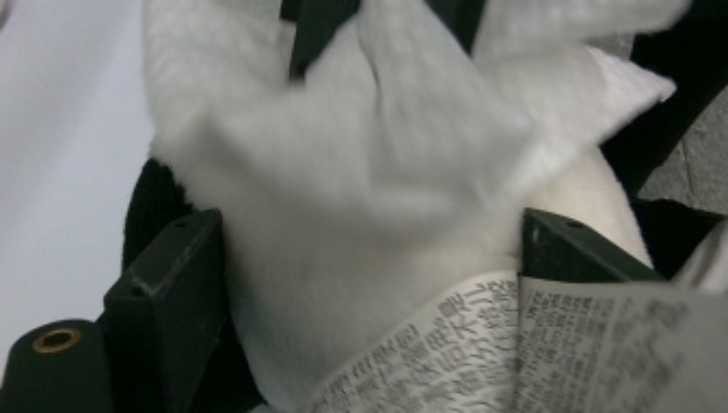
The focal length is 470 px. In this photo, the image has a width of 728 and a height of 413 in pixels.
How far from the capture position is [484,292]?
7.8 centimetres

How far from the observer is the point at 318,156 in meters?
0.081

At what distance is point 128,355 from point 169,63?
0.052 meters

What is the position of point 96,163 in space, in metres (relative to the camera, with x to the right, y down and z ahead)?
(-0.146, -0.024, 0.245)

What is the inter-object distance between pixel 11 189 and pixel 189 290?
8.95 inches

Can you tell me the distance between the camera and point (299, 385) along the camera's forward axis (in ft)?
0.341

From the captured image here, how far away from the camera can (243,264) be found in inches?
3.65

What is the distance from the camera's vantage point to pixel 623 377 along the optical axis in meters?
0.059

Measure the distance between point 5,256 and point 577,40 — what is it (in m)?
0.262

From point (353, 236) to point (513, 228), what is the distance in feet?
0.098

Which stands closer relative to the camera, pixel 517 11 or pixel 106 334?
pixel 106 334

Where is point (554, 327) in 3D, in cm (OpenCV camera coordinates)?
(2.8, 1.8, 7.2)

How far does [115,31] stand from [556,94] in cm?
28.2

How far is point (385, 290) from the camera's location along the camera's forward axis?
0.302 feet

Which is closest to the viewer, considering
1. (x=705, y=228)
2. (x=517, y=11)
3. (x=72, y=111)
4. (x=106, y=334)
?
(x=106, y=334)

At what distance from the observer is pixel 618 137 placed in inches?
17.41

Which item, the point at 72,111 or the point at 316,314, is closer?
the point at 316,314

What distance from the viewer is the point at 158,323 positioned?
0.066 meters

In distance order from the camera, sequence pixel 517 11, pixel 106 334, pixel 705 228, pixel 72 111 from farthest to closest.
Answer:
1. pixel 705 228
2. pixel 72 111
3. pixel 517 11
4. pixel 106 334

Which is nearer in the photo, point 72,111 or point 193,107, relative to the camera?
point 193,107

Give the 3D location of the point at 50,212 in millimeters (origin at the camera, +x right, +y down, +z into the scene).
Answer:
(-163, 3, 232)

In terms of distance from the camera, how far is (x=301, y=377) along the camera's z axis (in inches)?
4.04

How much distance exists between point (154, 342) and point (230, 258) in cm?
2.9
